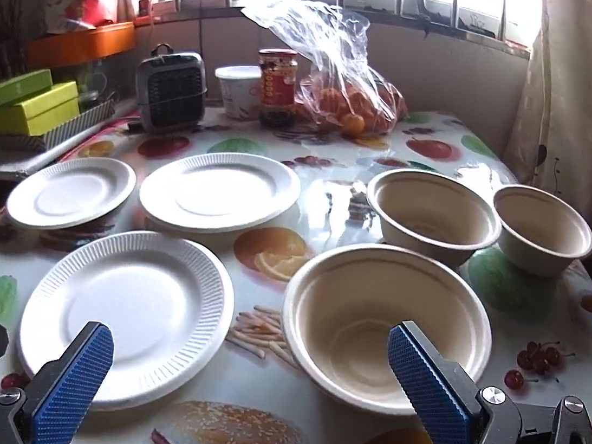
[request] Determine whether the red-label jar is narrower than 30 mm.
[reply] no
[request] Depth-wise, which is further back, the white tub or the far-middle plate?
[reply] It would be the white tub.
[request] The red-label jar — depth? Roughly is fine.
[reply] It's roughly 510 mm from the lens.
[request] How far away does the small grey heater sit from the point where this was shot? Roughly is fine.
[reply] I'd estimate 505 mm.
